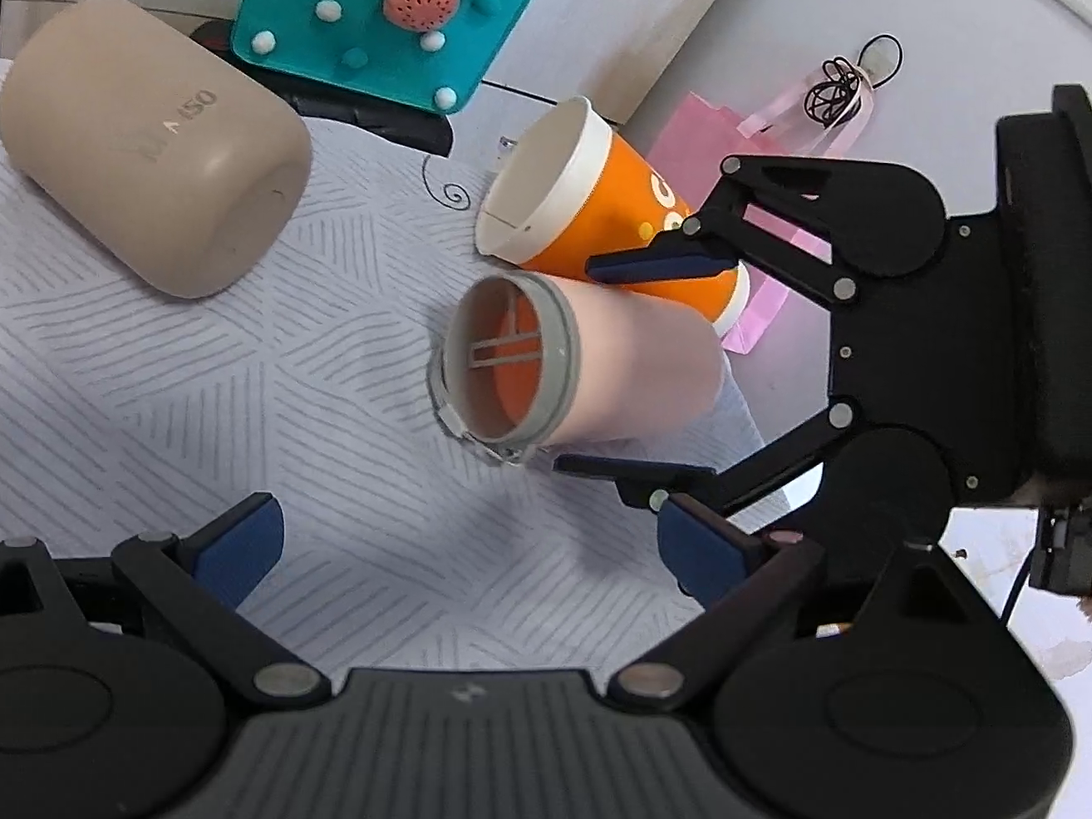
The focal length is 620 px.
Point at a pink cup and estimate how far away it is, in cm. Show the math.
Pixel: (632, 375)
Endpoints: (562, 447), (592, 283)
Apparent size = √((592 - 562)² + (447 - 283)²) = 167 px
Physical size ≈ 5.7 cm
Distance from the camera = focal length × physical size / apparent size = 620 × 5.7 / 167 = 21.2 cm
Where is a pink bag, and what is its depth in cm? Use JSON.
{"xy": [774, 134], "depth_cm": 74.3}
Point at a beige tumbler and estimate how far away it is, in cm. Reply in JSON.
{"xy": [150, 150], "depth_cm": 15.1}
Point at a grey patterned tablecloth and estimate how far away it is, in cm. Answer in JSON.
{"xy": [84, 408], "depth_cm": 15.8}
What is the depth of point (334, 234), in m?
0.254
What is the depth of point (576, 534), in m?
0.219
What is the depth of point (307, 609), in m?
0.157
